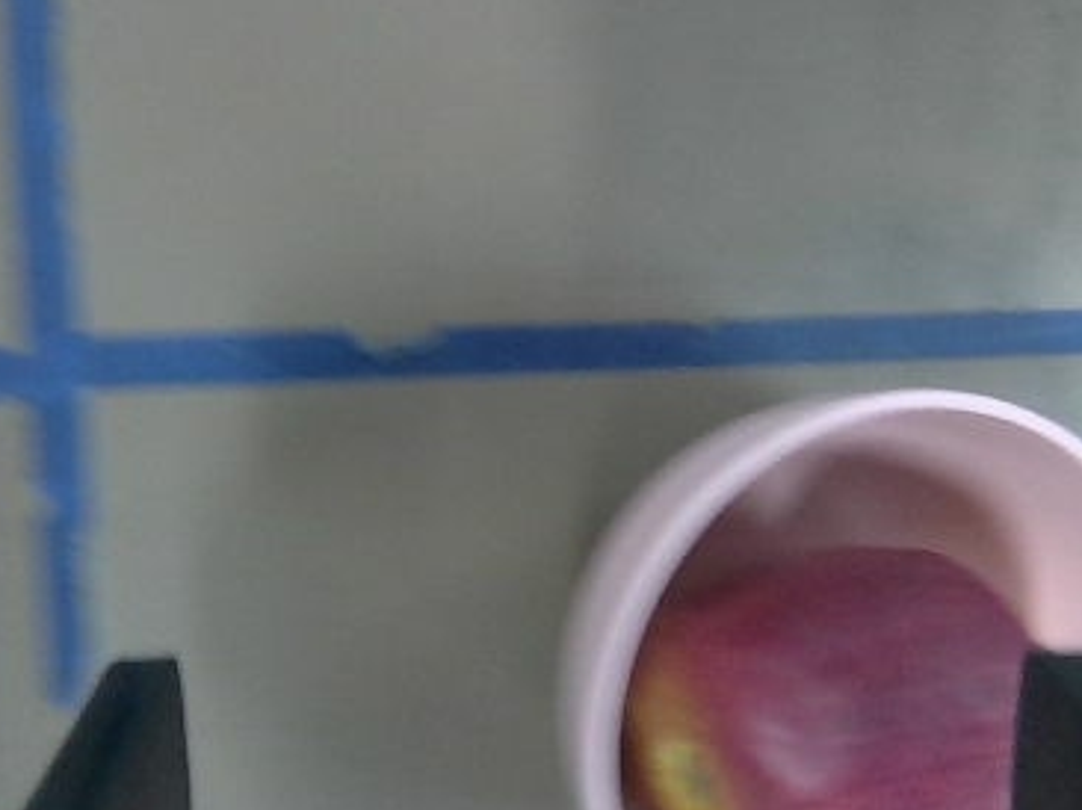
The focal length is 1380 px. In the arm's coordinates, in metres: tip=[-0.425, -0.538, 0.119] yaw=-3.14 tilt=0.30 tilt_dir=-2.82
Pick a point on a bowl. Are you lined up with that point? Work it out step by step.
Bowl: at (968, 477)
Spot straight below the gripper: (405, 499)
Gap right in the image ≈ 0.113 m
Gap up in the image ≈ 0.000 m
Image right, in the arm's axes = (cos(yaw), sin(yaw)) = (cos(-3.14), sin(-3.14)) = (-1.000, -0.002)
Image up, in the arm's axes = (-sin(yaw), cos(yaw)) = (0.002, -1.000)
Move = gap right × image right + gap up × image up = 0.113 × (-1.000, -0.002) + 0.000 × (0.002, -1.000) = (-0.113, 0.000) m
New position = tip + move = (-0.425, -0.538) + (-0.113, 0.000) = (-0.538, -0.538) m
Distance to move = √((-0.113)² + 0.000²) = 0.113 m
Lined up (within 0.02 m)? 0.113 ≥ 0.02, so no
